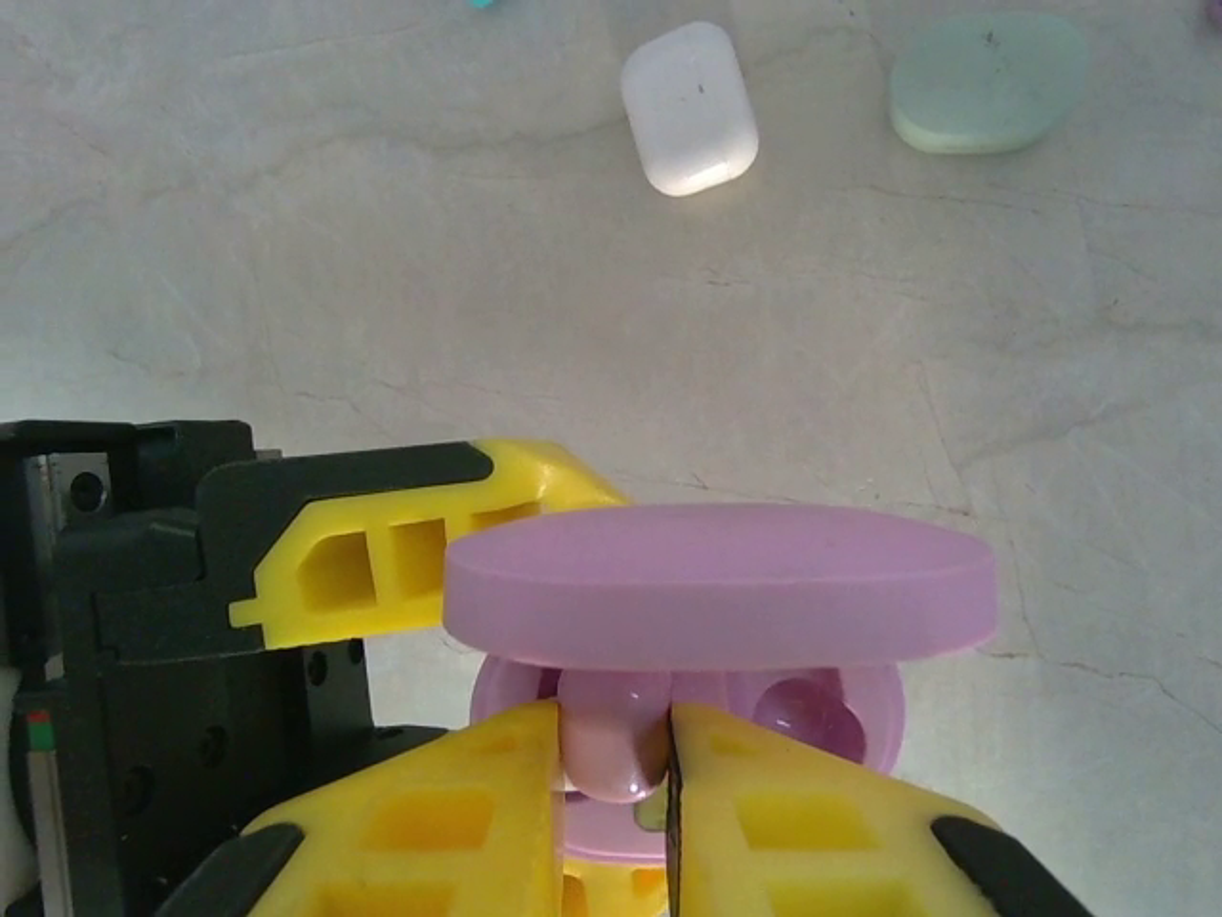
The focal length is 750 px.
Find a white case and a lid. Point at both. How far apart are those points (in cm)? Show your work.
White case: at (688, 106), depth ≈ 27.5 cm
Lid: at (718, 581), depth ≈ 6.5 cm
Gap in the image plane ≈ 14.3 cm
Depth gap = 27.5 − 6.5 = 21.0 cm
Total distance = √(gap in the image plane² + depth gap²) = √(14.3² + 21.0²) = 25.4 cm
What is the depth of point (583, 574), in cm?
6.8
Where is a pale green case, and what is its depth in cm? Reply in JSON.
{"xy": [974, 81], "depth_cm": 24.5}
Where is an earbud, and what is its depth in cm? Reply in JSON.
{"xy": [615, 746], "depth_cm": 8.4}
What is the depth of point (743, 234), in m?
0.292
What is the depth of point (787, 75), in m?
0.286
